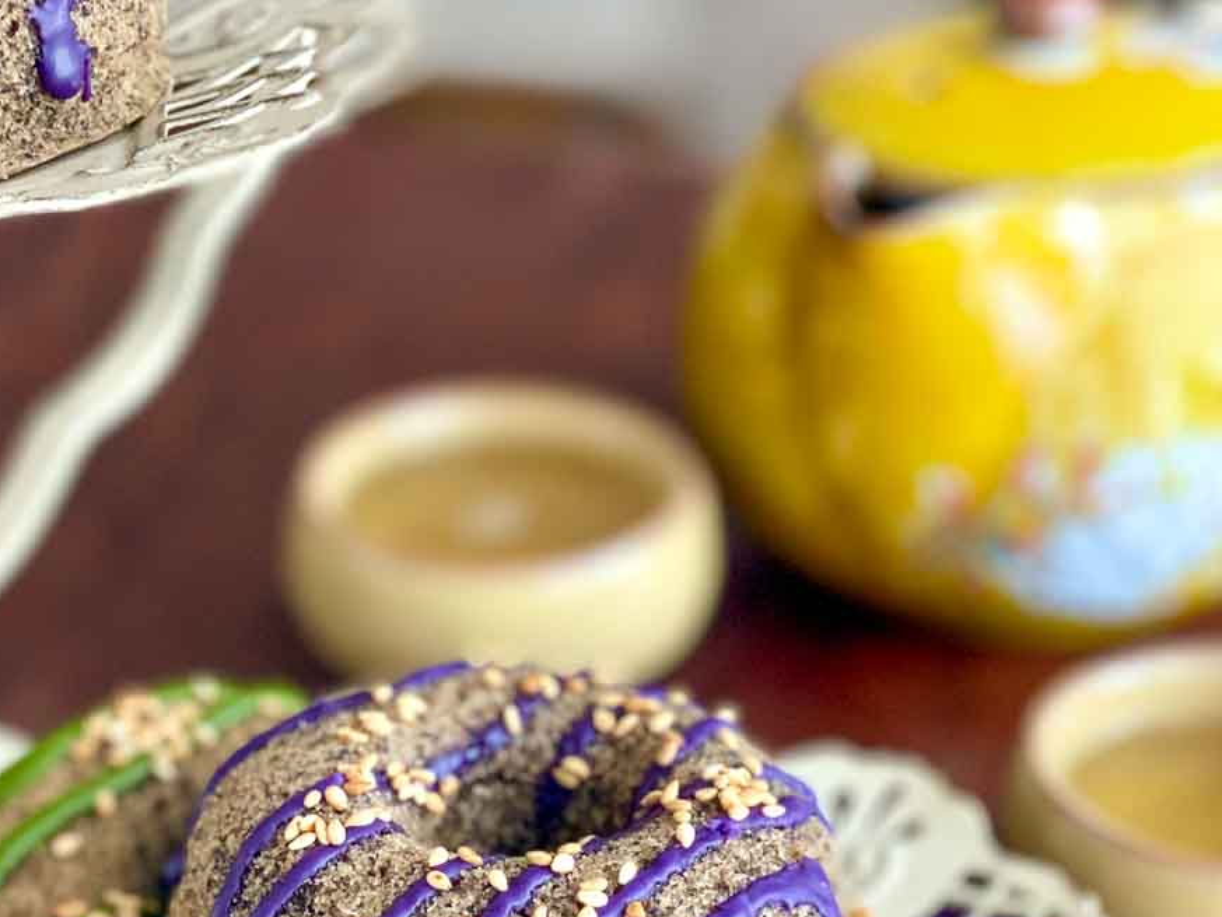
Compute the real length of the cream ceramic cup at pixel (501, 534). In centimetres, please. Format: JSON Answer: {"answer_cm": 6.5}
